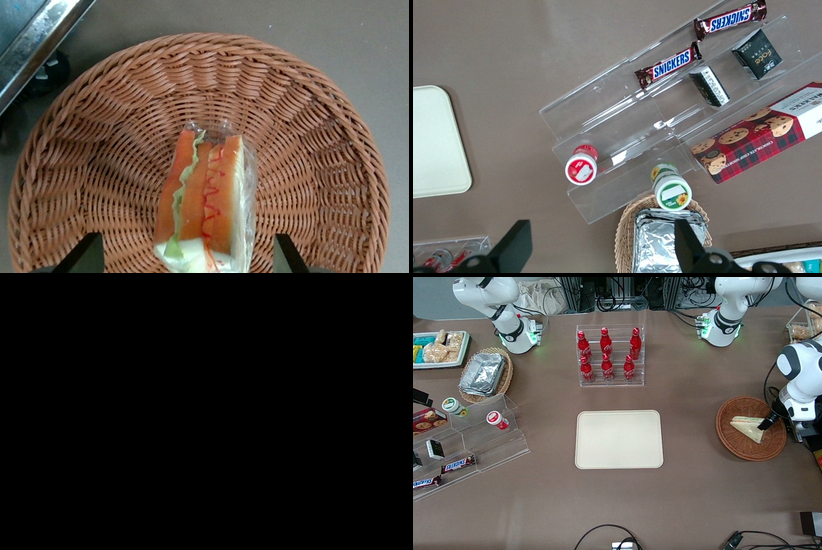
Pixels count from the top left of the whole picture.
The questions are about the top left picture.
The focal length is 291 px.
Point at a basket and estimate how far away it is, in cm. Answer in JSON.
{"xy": [91, 157], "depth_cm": 25.0}
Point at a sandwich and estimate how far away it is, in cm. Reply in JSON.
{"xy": [206, 210], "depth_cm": 15.8}
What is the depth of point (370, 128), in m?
0.282
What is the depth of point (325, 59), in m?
0.272
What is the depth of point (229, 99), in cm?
25.5
